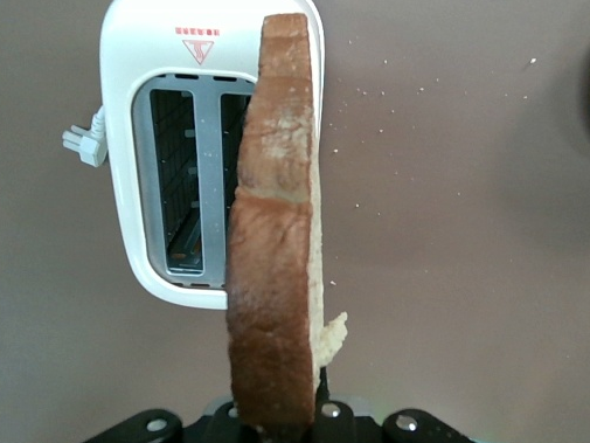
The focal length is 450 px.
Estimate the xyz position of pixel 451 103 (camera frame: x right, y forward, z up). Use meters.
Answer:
(0.148, 0.415, 0.112)

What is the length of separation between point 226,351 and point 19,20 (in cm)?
41.0

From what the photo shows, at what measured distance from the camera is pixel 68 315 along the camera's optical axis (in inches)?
21.94

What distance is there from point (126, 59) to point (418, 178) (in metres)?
0.301

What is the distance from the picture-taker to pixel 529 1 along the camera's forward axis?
37.0cm

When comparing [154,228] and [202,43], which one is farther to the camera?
[154,228]

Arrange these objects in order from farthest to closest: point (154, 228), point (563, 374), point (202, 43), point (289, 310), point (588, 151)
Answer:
point (563, 374), point (588, 151), point (154, 228), point (202, 43), point (289, 310)

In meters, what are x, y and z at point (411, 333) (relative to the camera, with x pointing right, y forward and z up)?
(0.143, 0.550, -0.137)

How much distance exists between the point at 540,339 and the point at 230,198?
0.452 m

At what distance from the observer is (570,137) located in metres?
0.424

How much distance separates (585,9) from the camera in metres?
0.370

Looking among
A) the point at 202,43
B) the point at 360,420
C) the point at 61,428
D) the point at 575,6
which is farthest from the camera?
the point at 61,428

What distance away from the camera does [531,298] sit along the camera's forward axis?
0.519 metres

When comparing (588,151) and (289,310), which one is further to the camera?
(588,151)

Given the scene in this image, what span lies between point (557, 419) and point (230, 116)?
622mm

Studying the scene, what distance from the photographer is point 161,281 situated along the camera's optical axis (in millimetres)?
322

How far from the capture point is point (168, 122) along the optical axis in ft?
0.994

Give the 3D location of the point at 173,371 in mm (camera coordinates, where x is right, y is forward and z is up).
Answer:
(-154, 595, -191)

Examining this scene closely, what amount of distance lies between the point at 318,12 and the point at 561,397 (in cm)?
57.7

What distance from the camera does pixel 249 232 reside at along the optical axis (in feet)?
0.300

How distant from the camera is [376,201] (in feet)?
1.536

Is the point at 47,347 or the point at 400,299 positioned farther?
the point at 47,347

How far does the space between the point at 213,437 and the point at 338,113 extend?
14.10 inches
